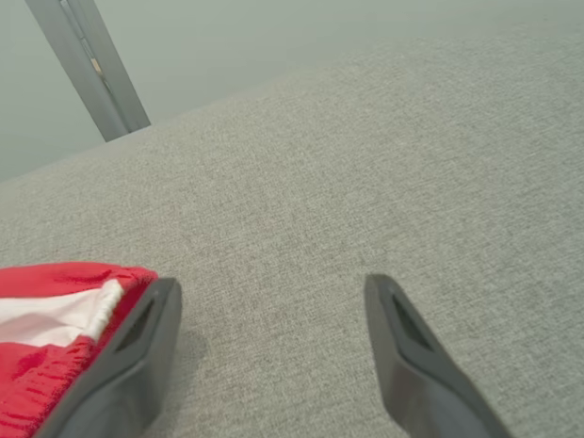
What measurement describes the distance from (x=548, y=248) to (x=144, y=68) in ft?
1.982

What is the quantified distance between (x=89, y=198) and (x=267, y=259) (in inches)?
6.17

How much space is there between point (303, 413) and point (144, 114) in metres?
0.620

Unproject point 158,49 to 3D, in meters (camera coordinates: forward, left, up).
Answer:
(0.649, 0.185, 0.235)

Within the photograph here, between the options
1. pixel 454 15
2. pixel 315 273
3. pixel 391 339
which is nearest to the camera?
pixel 391 339

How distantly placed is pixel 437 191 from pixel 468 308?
71mm

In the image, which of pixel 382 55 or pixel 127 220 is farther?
pixel 382 55

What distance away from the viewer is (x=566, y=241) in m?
0.190

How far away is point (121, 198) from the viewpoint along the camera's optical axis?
0.956 ft

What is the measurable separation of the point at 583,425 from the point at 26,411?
169 mm

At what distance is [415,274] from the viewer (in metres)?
0.192

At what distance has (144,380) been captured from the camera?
0.253 feet

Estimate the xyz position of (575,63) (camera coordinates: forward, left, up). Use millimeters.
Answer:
(302, -173, 95)

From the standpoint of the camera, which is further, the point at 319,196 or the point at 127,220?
the point at 127,220

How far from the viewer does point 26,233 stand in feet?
0.936

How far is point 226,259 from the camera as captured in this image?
0.221 m

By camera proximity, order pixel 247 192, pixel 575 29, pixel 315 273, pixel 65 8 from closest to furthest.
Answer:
1. pixel 315 273
2. pixel 247 192
3. pixel 575 29
4. pixel 65 8

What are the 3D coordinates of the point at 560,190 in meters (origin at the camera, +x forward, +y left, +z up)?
(0.213, -0.117, 0.012)

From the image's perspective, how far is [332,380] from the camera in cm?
16.3

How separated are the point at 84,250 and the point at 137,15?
47.5 centimetres

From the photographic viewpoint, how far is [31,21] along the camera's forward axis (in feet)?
1.907

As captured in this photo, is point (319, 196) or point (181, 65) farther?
point (181, 65)

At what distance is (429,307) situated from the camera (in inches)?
7.05
